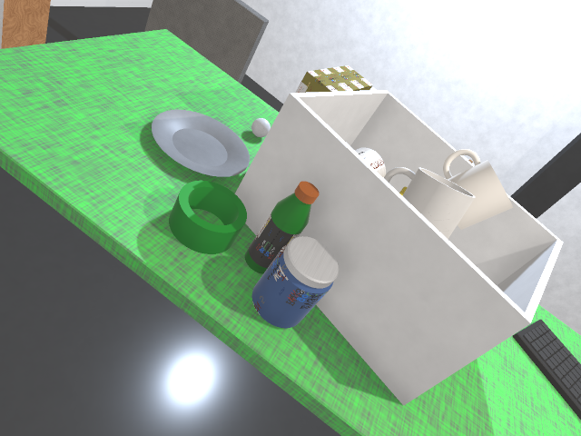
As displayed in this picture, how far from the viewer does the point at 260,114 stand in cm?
96.3

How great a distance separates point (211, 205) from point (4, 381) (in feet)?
3.264

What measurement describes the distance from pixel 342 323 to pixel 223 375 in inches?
41.04

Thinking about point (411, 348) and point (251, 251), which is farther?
point (251, 251)

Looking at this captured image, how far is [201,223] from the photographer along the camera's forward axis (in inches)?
22.19

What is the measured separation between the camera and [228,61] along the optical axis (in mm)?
2185

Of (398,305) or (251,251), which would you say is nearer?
(398,305)

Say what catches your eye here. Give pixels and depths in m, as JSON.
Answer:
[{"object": "mug", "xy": [480, 187], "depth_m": 0.627}, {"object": "plate", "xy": [201, 143], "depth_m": 0.768}, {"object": "ball", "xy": [260, 127], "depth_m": 0.860}]

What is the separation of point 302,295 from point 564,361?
63.3 cm

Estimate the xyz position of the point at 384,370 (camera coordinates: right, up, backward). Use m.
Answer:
(0.131, -0.212, -0.582)

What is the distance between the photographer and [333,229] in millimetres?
575

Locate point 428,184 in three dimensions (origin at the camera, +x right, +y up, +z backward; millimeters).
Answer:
(187, 45, -563)

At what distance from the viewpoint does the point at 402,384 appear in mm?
569

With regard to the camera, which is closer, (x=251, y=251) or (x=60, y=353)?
(x=251, y=251)

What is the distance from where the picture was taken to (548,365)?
78.6cm

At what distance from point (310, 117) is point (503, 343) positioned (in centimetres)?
58.3

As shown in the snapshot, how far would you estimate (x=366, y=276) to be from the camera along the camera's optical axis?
561 millimetres

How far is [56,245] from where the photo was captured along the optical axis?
1.548 m
